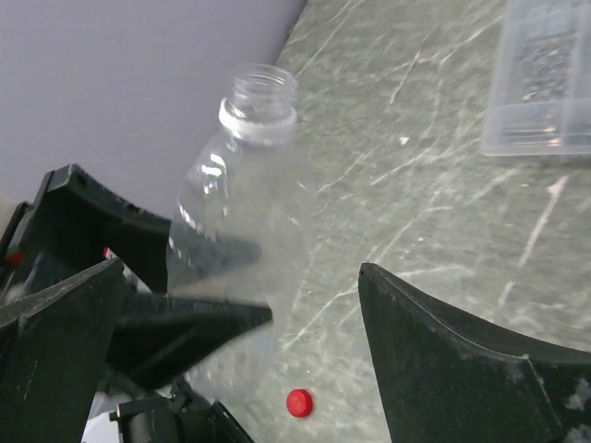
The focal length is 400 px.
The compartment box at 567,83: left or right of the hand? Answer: Right
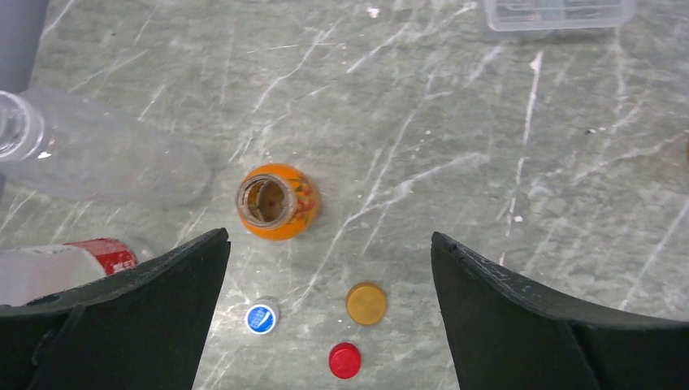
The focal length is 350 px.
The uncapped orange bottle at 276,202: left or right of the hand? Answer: Left
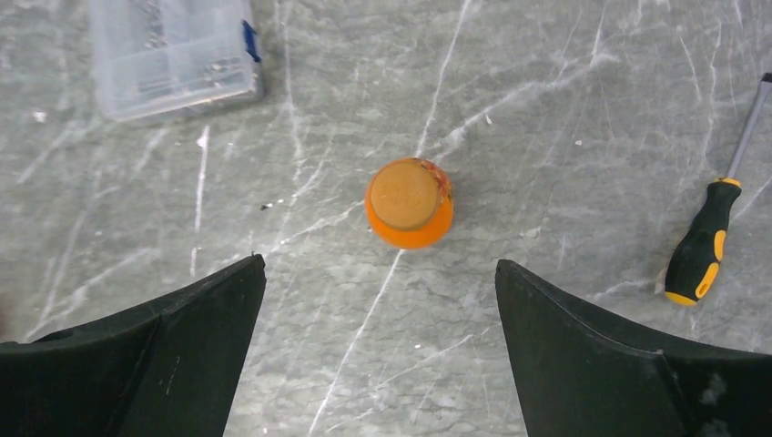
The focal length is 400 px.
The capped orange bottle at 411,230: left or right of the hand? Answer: Right
